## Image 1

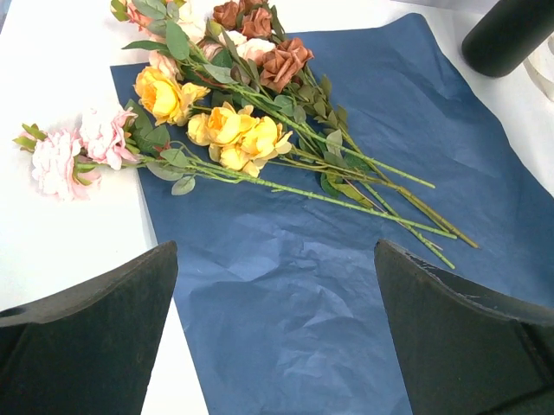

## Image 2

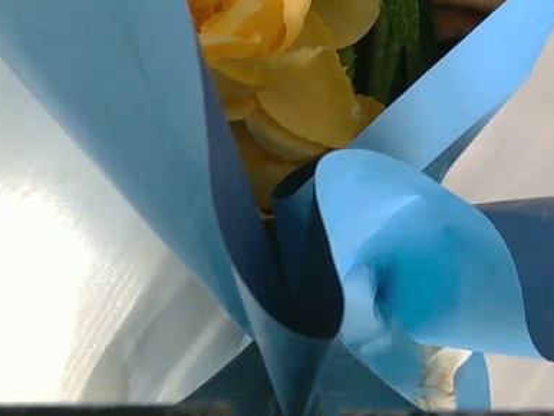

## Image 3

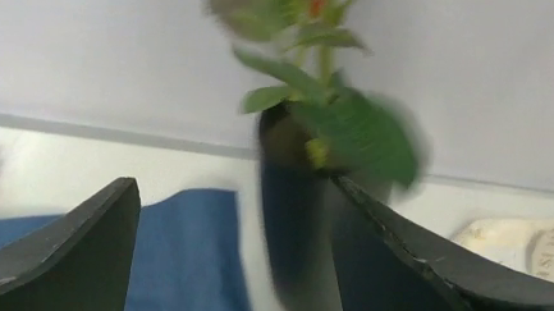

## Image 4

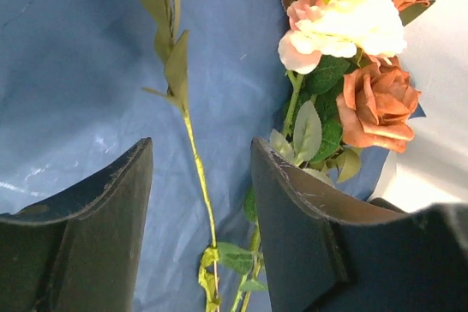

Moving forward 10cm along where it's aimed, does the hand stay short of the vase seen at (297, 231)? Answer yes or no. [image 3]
no
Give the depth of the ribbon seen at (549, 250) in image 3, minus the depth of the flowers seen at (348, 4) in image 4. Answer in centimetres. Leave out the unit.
22.5
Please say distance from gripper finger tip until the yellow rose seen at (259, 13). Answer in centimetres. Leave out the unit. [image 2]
7.5
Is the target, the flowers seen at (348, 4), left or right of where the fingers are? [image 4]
right
